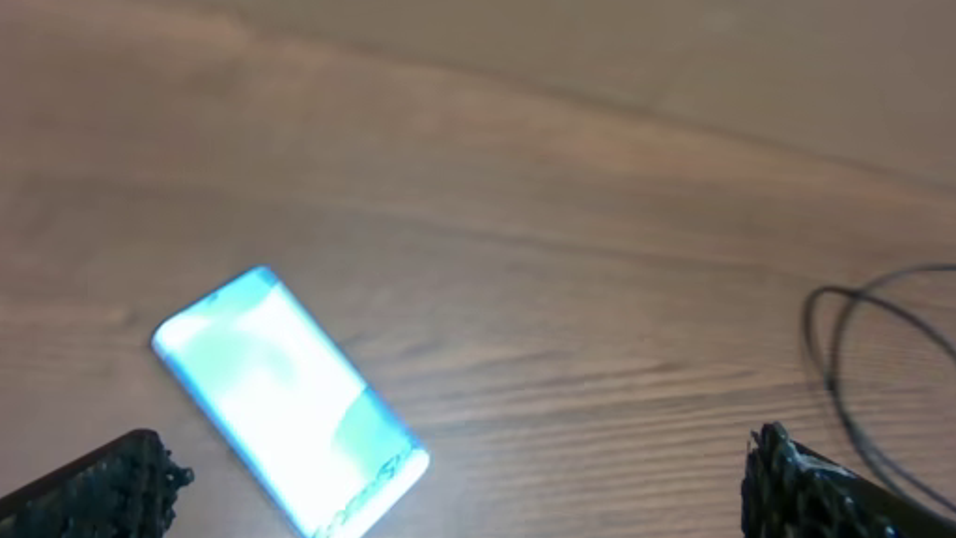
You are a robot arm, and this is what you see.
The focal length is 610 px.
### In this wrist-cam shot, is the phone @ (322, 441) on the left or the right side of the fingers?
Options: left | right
left

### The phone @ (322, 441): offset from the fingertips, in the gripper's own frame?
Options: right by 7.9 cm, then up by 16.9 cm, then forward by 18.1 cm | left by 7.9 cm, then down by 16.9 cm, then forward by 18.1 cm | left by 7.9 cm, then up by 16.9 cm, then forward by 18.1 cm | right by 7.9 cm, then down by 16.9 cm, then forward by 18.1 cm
left by 7.9 cm, then down by 16.9 cm, then forward by 18.1 cm

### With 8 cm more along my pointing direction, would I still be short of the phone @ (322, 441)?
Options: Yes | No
Yes

